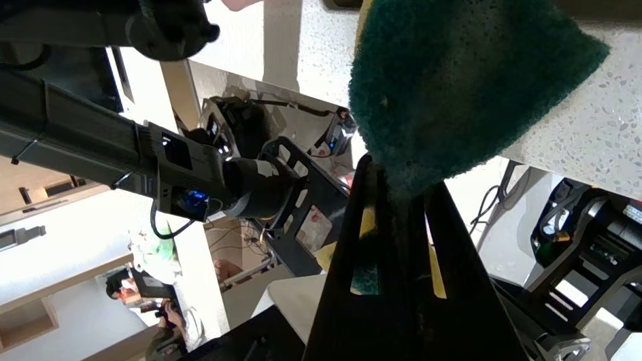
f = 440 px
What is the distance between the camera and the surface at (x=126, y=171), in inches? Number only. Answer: 18.5
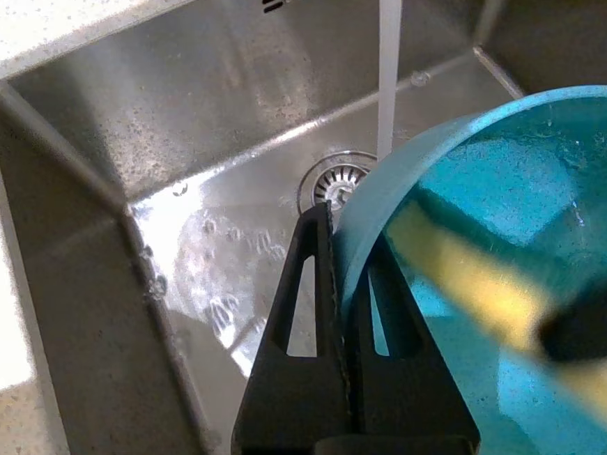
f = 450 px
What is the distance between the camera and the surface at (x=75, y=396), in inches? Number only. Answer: 10.1
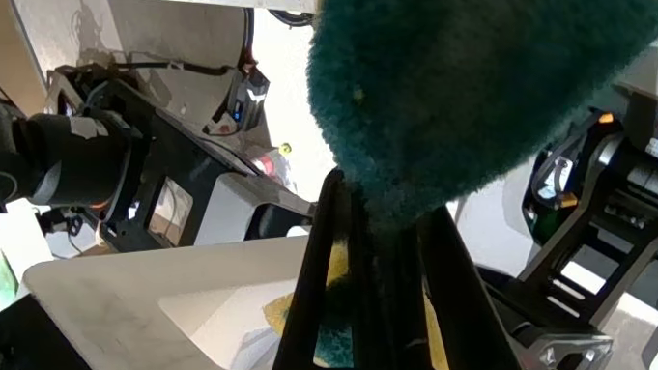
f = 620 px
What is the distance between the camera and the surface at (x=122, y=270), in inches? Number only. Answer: 12.3
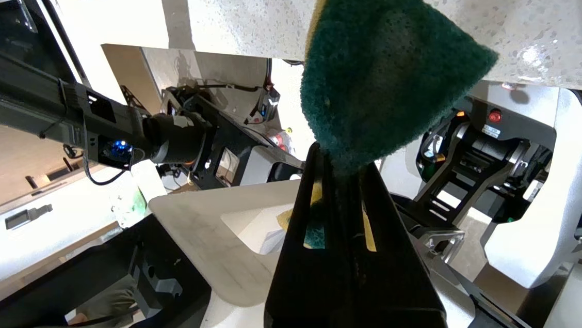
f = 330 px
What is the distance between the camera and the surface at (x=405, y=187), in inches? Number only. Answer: 43.0
